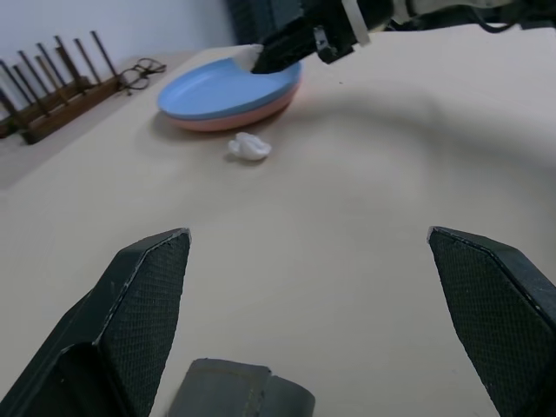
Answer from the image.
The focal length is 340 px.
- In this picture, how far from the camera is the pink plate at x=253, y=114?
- roughly 38.3 cm
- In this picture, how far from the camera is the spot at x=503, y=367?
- roughly 6.9 cm
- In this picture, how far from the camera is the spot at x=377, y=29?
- roughly 30.9 cm
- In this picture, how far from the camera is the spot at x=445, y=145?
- roughly 30.0 cm
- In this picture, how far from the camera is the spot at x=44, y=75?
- roughly 60.2 cm
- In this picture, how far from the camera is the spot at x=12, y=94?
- roughly 55.9 cm
